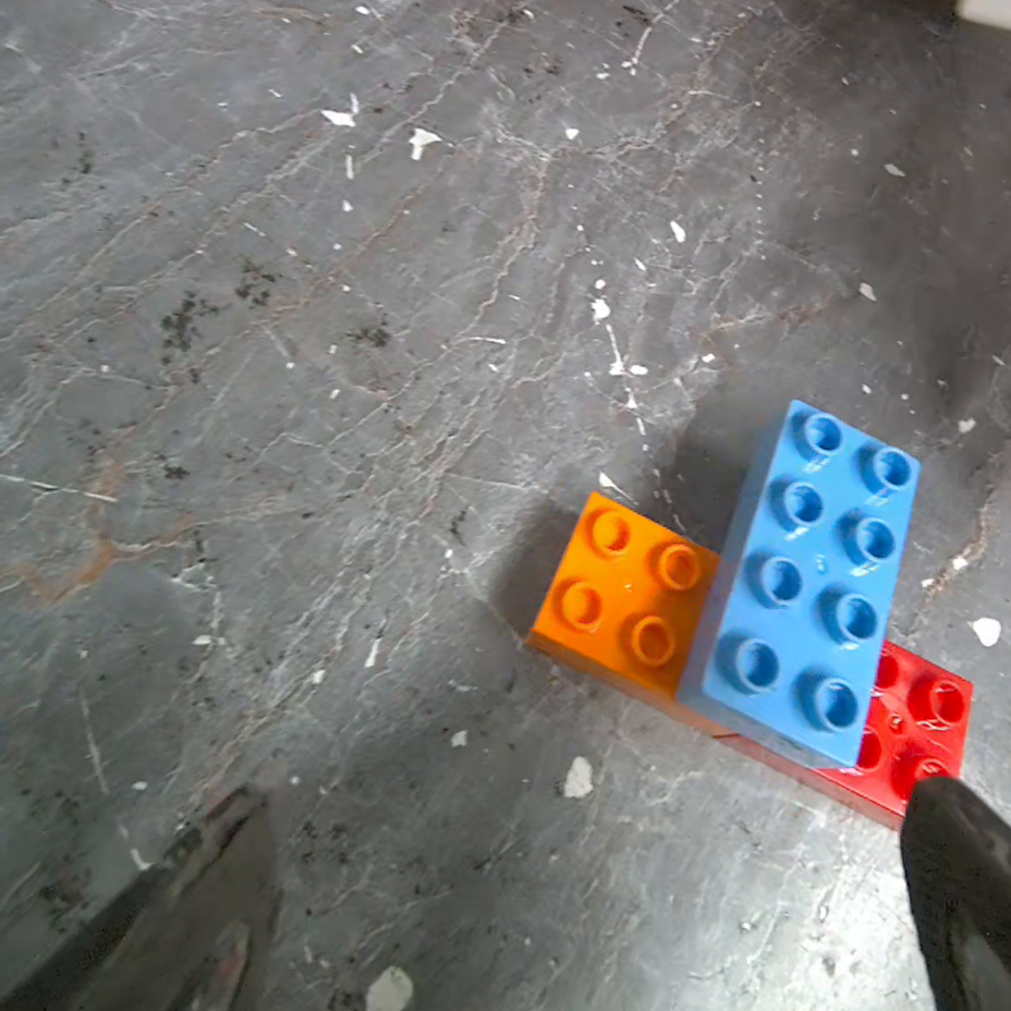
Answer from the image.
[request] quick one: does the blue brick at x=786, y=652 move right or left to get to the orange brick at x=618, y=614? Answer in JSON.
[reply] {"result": "left"}
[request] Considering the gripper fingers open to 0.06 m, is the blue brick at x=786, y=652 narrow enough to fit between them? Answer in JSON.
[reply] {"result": true}
